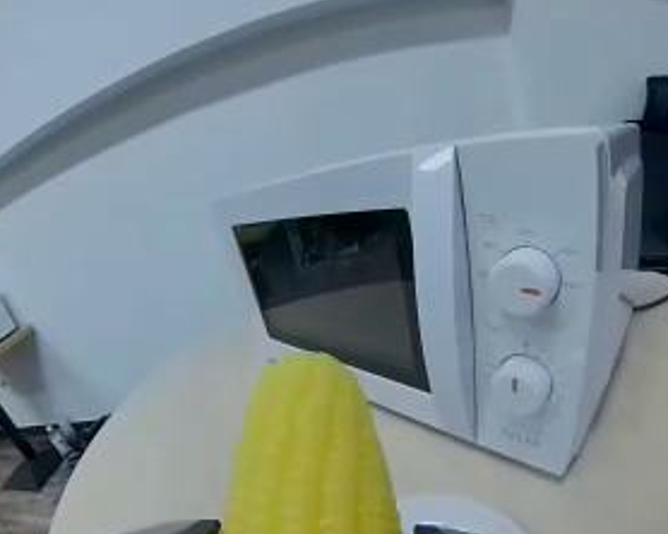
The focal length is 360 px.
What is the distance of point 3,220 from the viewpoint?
143.1 centimetres

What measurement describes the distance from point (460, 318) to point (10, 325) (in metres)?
2.235

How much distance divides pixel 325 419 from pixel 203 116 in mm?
1399

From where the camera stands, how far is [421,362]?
304 mm

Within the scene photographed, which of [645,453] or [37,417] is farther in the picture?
[37,417]

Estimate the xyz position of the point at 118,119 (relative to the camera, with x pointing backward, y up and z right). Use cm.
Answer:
(-128.3, 60.6, -81.4)

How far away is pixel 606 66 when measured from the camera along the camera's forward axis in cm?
99.1

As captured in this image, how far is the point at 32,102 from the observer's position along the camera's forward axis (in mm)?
1122

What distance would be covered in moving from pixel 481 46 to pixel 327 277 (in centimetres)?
117.2

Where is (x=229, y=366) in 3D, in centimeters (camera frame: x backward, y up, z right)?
(-56.4, -16.0, -17.3)

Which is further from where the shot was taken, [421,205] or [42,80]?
[42,80]

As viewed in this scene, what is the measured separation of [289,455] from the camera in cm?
8.2

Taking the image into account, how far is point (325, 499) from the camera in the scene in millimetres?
72

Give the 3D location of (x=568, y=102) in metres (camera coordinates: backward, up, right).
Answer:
(-1.061, 0.560, 0.744)

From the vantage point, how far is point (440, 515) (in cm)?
22.5

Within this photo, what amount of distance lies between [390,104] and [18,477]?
101.93 inches

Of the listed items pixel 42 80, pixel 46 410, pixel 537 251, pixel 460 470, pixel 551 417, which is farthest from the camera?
pixel 46 410

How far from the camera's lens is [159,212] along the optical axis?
137.8 centimetres

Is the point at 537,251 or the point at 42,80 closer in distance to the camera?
the point at 537,251

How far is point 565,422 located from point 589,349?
6.0 centimetres

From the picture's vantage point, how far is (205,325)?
4.927 feet

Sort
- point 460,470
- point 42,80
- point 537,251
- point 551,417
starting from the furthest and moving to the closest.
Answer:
point 42,80 > point 460,470 > point 551,417 > point 537,251

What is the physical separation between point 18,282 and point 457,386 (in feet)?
7.021
